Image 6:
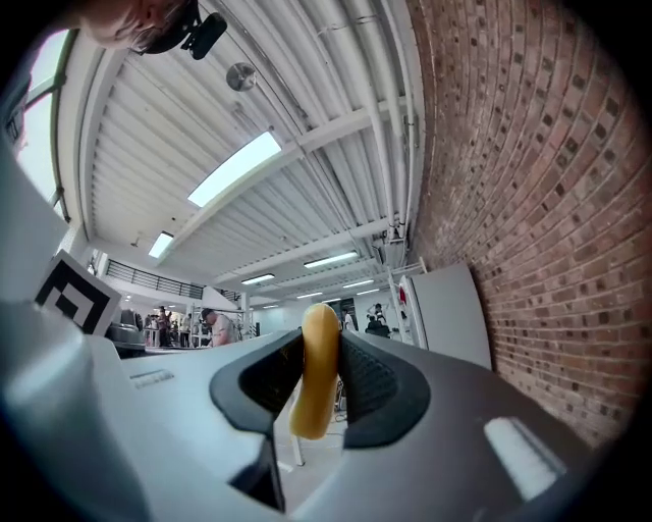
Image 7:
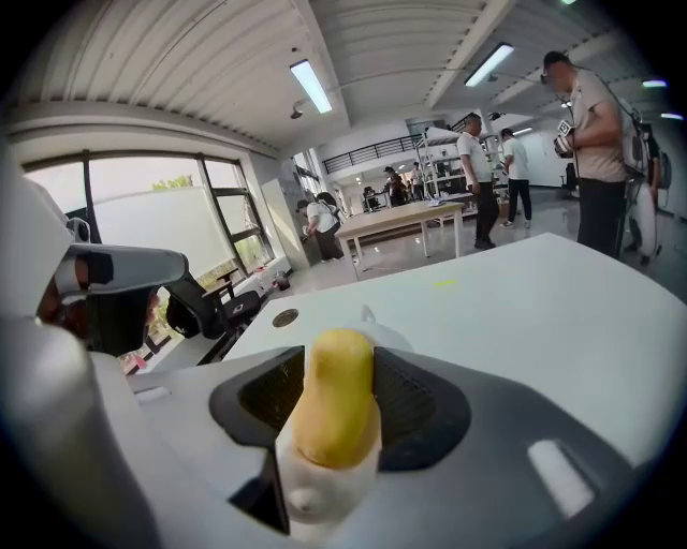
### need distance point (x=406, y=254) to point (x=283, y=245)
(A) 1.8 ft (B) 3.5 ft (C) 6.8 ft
(C)

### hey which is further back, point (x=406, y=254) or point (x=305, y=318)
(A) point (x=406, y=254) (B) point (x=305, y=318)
(A)

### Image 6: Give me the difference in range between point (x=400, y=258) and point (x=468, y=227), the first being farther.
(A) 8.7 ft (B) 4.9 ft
(A)

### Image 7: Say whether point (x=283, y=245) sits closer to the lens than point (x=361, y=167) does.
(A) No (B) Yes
(B)

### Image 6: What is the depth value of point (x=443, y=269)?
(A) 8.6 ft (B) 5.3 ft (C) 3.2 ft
(C)

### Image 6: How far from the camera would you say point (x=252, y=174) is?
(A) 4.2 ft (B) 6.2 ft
(A)

